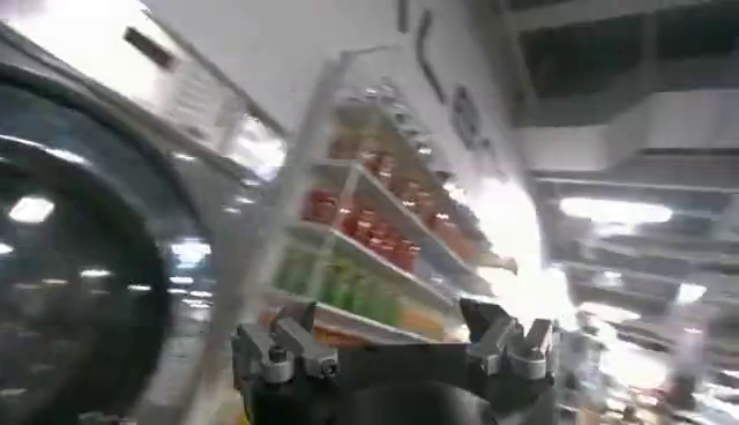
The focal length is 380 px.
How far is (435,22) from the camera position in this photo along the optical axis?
2309mm

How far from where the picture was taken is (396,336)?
69.28 inches
